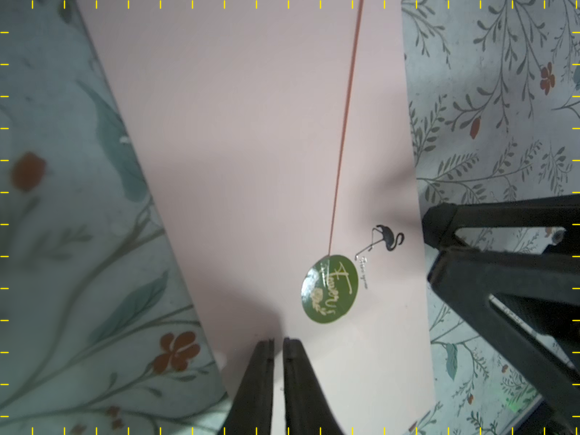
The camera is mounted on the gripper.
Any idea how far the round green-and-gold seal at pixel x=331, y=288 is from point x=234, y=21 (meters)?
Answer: 0.092
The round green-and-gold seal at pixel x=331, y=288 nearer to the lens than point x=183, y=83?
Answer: nope
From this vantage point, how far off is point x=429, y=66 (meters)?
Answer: 0.109
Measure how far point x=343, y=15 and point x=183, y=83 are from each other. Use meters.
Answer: 0.061
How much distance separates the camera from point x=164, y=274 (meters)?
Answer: 0.075
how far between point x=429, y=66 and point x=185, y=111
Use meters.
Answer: 0.106
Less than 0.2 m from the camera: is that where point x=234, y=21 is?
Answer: yep
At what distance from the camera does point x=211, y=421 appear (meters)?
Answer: 0.088
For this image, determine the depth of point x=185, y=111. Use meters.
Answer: 0.070
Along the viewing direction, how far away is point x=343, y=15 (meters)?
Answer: 0.086
